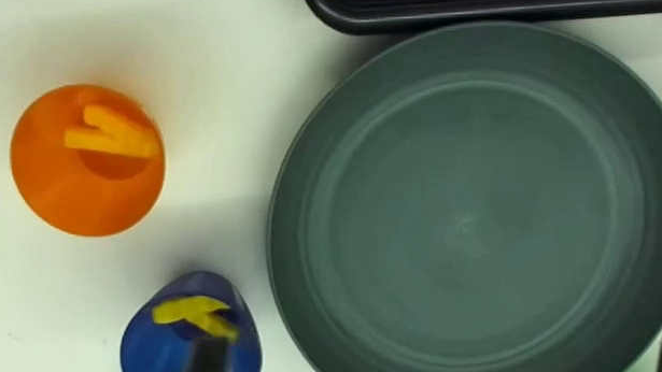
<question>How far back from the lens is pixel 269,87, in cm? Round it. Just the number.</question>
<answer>48</answer>
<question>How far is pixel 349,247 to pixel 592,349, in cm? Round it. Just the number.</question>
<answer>17</answer>
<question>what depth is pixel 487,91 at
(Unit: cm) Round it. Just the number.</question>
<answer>47</answer>
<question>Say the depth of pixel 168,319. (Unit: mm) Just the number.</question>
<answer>425</answer>
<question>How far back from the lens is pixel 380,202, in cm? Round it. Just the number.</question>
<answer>49</answer>
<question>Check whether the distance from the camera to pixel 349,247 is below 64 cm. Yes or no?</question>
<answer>Yes.</answer>
